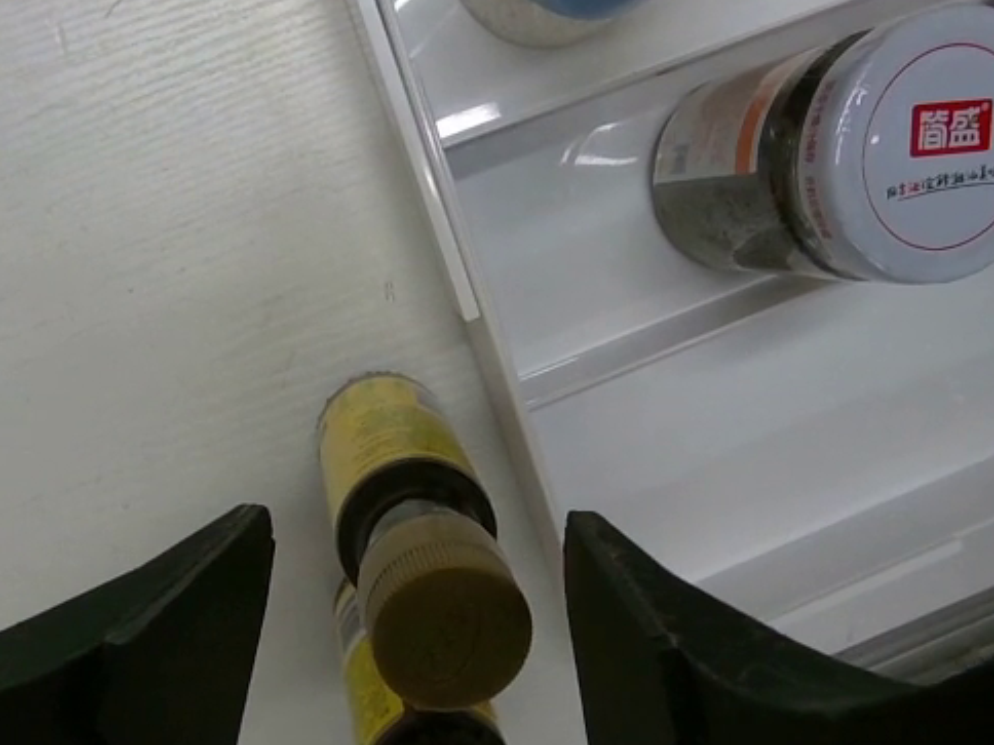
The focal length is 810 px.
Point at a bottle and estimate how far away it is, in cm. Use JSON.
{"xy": [894, 152], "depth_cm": 17.8}
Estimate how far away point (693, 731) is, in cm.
6.9
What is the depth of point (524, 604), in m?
0.14
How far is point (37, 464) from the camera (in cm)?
26.5
